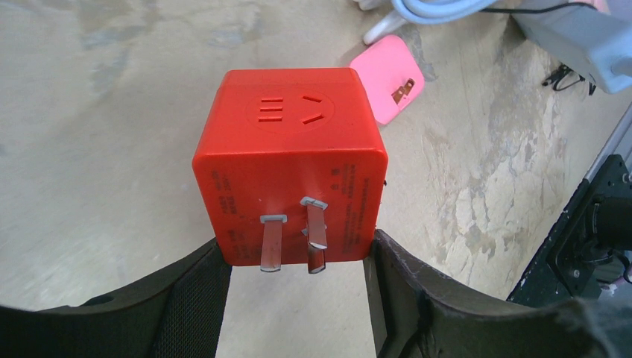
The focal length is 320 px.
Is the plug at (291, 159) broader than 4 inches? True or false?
false

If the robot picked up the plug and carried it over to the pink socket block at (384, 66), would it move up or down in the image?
up

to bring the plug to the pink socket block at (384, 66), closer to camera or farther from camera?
farther

